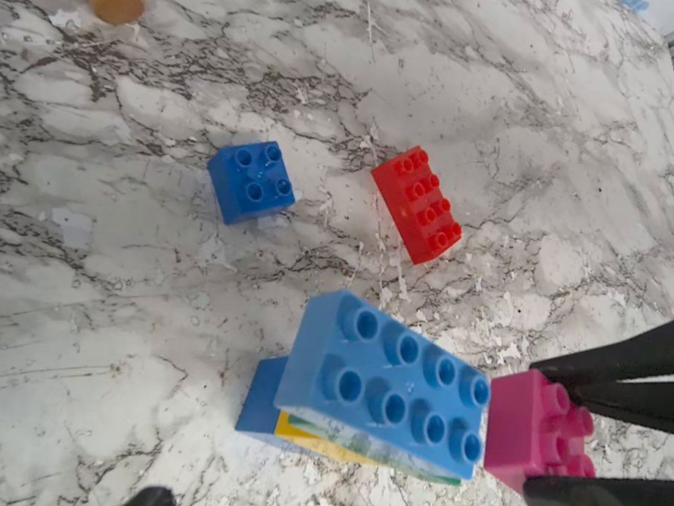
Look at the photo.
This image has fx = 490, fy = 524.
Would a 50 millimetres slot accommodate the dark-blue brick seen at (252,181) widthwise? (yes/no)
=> yes
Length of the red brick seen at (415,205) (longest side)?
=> 64 millimetres
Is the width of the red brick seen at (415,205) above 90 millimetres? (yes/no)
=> no
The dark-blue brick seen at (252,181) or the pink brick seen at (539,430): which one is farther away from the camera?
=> the dark-blue brick
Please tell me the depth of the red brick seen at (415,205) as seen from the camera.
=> 308 millimetres
